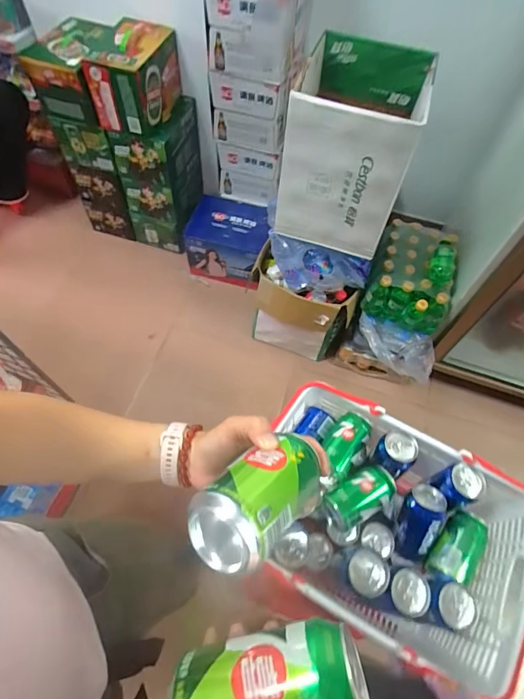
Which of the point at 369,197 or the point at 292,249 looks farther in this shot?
the point at 292,249

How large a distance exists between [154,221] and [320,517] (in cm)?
139.1

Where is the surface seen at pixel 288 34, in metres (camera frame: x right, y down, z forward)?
(0.072, -0.855, 1.077)

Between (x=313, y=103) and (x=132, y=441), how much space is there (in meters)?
0.76

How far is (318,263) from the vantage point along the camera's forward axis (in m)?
1.18

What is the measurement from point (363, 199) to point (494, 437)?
1.06m

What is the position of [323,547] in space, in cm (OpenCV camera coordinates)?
(10.2, 33.0, 66.7)

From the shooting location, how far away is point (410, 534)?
2.124ft

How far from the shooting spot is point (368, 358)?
56.12 inches

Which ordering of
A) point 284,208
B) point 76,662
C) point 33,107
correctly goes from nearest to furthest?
1. point 76,662
2. point 284,208
3. point 33,107

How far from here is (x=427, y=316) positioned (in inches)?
47.22

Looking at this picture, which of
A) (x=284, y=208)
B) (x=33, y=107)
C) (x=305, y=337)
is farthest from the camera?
(x=33, y=107)

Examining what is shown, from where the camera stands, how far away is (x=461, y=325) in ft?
3.87

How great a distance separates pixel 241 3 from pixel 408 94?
49.3cm

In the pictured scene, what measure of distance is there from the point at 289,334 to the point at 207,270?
0.49 m

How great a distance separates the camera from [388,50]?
3.163 feet

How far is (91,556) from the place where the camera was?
461mm

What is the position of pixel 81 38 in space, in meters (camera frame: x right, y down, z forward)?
(-0.597, -1.026, 1.311)

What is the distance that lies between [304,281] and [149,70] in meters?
0.79

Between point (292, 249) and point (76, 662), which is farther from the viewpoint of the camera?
point (292, 249)

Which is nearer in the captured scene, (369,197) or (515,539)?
(515,539)

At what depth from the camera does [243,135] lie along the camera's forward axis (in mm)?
1389

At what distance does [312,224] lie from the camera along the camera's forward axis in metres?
1.04
